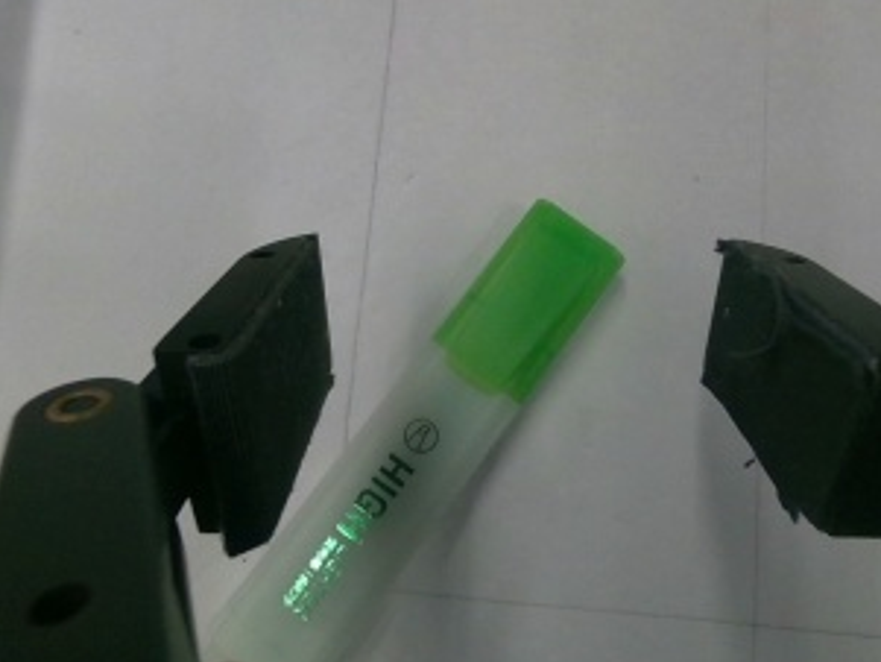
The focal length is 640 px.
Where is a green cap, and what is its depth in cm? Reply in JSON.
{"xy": [522, 309], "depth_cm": 13.4}
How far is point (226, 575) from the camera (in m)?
0.141
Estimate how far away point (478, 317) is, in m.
0.134
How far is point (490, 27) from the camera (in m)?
0.157
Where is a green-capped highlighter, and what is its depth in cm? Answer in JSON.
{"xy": [297, 613], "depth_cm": 12.7}
